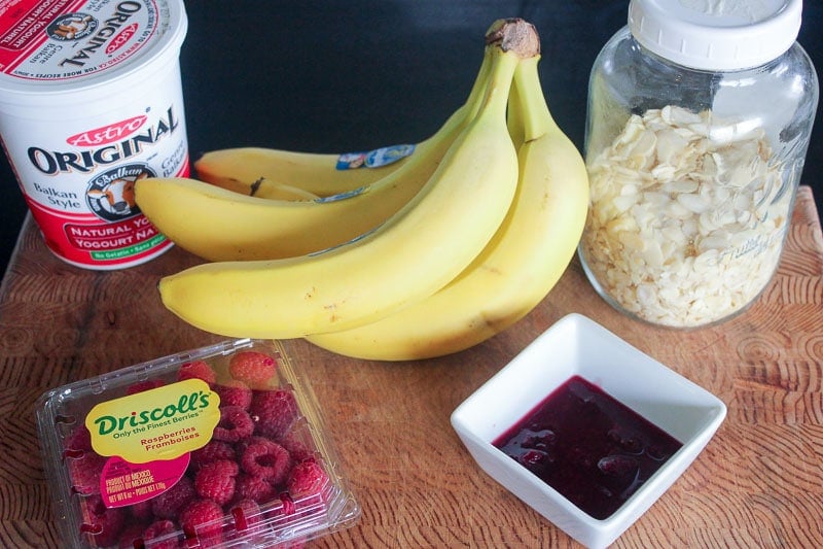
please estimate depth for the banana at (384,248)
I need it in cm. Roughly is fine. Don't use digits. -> Sixty-four centimetres.
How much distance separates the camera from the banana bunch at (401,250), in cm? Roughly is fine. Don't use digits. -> Sixty-four centimetres.
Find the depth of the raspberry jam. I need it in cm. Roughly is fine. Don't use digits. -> Sixty-six centimetres.
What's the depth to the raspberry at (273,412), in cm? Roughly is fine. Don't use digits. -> Sixty-six centimetres.
